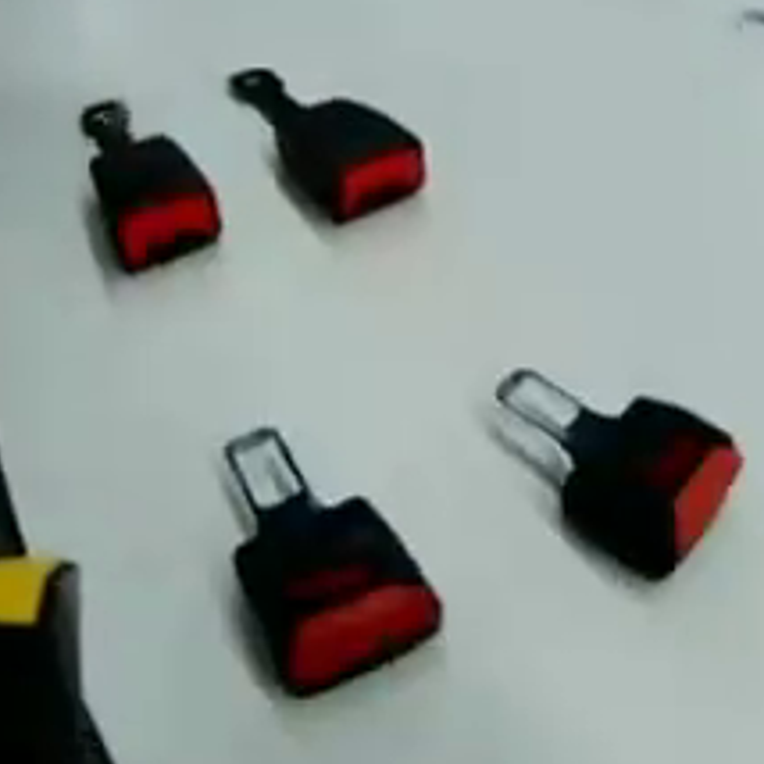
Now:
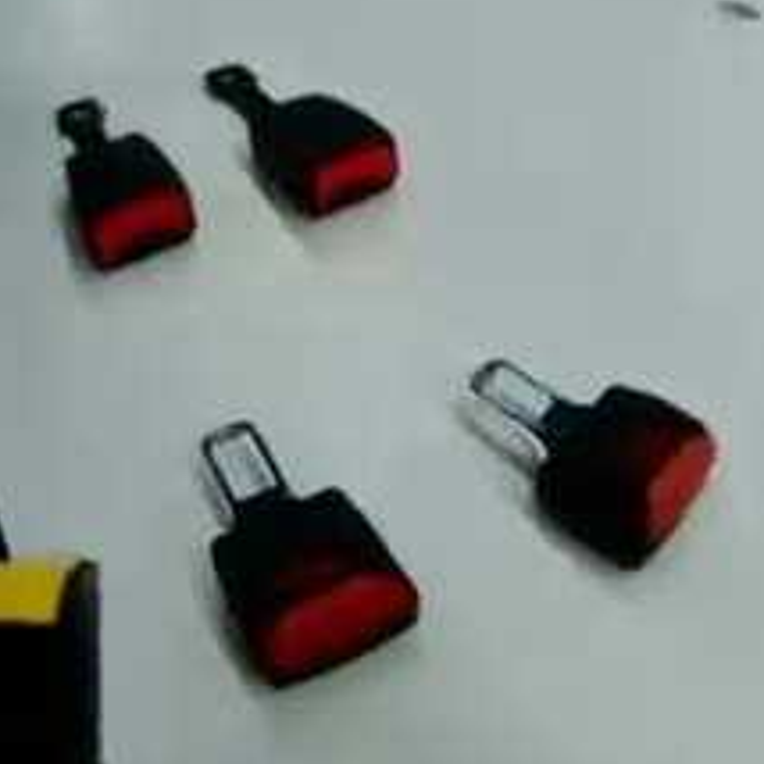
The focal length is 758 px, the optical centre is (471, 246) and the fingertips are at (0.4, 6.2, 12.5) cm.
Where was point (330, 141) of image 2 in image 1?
[356, 145]
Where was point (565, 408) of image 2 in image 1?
[592, 418]
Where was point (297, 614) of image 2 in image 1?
[319, 623]
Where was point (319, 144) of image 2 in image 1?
[345, 149]
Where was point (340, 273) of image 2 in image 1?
[367, 277]
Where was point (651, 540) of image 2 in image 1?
[677, 552]
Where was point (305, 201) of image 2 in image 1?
[331, 206]
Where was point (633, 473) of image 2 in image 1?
[660, 484]
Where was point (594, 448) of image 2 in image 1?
[620, 458]
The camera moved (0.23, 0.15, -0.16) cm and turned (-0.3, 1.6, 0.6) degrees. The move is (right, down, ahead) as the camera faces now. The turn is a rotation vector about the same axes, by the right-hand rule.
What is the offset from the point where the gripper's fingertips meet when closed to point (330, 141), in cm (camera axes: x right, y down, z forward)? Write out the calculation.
Match in image 1: (356, 145)
Lens distortion: small
Without the rotation = (356, 145) rotated by (0.3, -1.6, -0.6) degrees = (333, 142)
Shift in x = 333 - 330 = 3 px, too small to triangulate
Depth by eye ~ 33.4 cm
Right of the camera ~ -6.4 cm
Down from the camera ~ -4.8 cm
From the fingertips = (right, down, depth) - fingertips = (-6.4, -4.8, 33.4) - (0.4, 6.2, 12.5) = (-6.8, -11.0, 20.9) cm
Between the fingers? no
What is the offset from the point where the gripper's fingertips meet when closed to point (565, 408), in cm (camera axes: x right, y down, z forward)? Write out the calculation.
Match in image 1: (592, 418)
Lens distortion: small
Without the rotation = (592, 418) rotated by (0.3, -1.6, -0.6) degrees = (572, 412)
Shift in x = 572 - 565 = 7 px, too small to triangulate
Depth by eye ~ 25.4 cm
Right of the camera = (x - centre x) * depth / focal length = (565 - 471) * 25.4 / 758 = 3.1 cm
Down from the camera = (y - centre y) * depth / focal length = (408 - 246) * 25.4 / 758 = 5.4 cm
From the fingertips = (right, down, depth) - fingertips = (3.1, 5.4, 25.4) - (0.4, 6.2, 12.5) = (2.7, -0.8, 12.9) cm
Between the fingers? no
